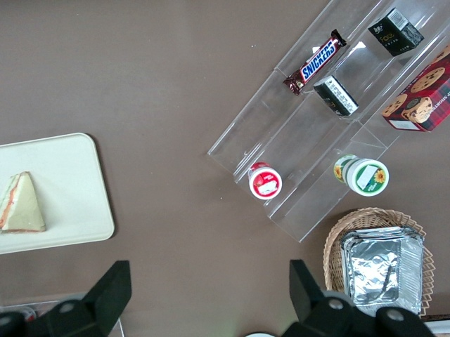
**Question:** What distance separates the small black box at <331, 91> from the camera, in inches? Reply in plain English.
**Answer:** About 16.7 inches from the camera.

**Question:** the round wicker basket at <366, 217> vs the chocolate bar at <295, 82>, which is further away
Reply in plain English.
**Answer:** The round wicker basket sits farther back.

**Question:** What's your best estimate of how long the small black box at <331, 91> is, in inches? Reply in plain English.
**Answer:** Roughly 2.8 inches at its longest.

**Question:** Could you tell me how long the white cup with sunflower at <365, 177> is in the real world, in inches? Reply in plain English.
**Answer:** Around 3.5 inches, longest side.

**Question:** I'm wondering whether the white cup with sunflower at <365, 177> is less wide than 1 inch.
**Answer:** No

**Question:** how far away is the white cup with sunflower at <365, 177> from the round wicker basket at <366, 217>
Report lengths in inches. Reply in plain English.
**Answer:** Straight line: 11.0 inches.

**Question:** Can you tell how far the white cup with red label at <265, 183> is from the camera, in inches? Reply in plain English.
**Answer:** I'd estimate 16.4 inches.

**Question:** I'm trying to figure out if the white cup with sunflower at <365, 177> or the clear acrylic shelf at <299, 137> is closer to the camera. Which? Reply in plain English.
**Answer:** The white cup with sunflower, by the look of it.

